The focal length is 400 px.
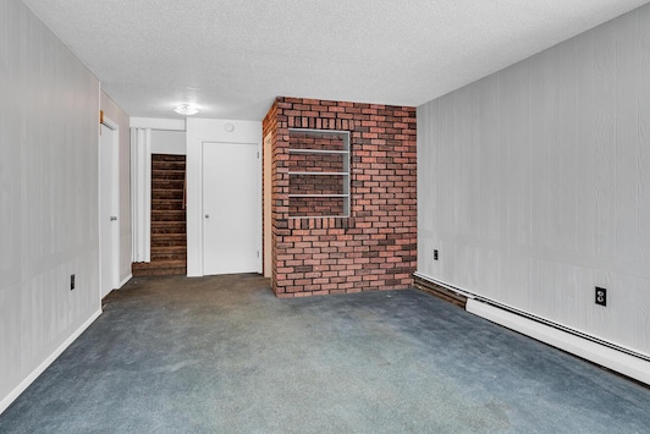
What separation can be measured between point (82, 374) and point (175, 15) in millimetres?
2466

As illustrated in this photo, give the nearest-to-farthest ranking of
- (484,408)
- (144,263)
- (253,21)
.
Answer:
1. (484,408)
2. (253,21)
3. (144,263)

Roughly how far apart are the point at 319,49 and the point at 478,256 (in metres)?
2.56

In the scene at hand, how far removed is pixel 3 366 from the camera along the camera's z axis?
2.28 m

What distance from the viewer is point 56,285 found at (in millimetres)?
3041

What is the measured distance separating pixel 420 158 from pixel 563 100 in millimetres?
2203

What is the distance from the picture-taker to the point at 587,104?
2.80 meters

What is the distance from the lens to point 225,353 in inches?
119

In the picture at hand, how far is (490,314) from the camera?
3.70 metres

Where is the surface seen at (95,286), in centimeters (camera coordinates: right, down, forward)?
(-227, 69, 405)

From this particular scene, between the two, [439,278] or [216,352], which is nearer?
[216,352]

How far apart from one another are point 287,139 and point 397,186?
1550mm

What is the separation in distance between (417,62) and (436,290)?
2.59 meters

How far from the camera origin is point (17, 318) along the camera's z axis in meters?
2.44

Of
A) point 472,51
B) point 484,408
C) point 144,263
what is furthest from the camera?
point 144,263

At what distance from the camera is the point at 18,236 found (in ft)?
8.02

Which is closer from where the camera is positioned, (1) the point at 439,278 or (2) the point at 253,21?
(2) the point at 253,21

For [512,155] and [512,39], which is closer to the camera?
[512,39]

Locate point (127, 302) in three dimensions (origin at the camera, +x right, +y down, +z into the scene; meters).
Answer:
(-2.23, 0.97, 4.62)

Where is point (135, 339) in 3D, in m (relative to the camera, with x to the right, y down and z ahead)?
(-1.58, 1.02, 3.40)

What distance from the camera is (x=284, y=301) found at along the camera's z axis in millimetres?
4563

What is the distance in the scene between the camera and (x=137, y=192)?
6406mm

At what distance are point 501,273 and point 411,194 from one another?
1.79 m
